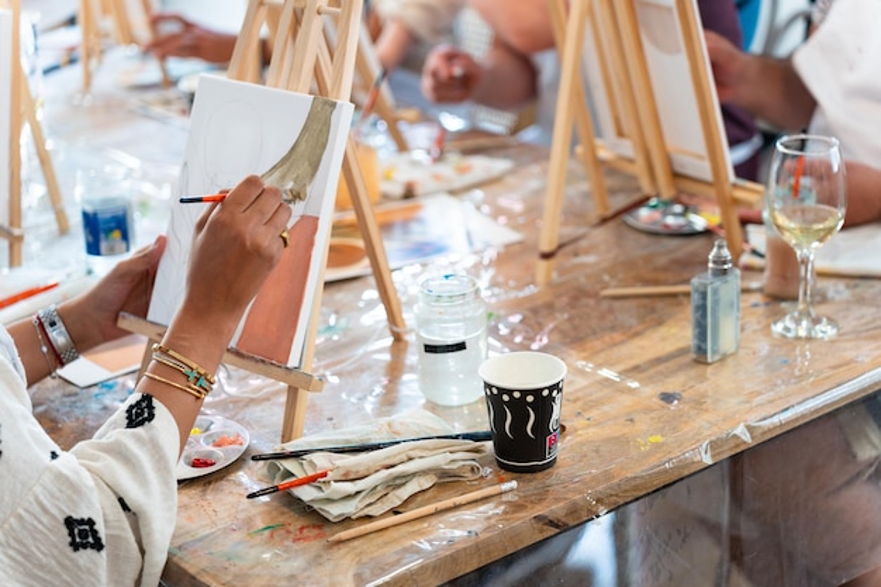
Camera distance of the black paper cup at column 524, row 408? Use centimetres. approximately 155.9 centimetres
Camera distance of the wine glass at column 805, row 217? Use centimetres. approximately 184.7 centimetres
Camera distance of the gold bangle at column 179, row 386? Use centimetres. approximately 152.7 centimetres
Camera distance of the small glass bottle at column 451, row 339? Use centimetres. approximately 173.8 centimetres
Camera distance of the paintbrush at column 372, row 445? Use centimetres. approximately 160.2 centimetres
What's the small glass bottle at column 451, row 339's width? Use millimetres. approximately 68 millimetres
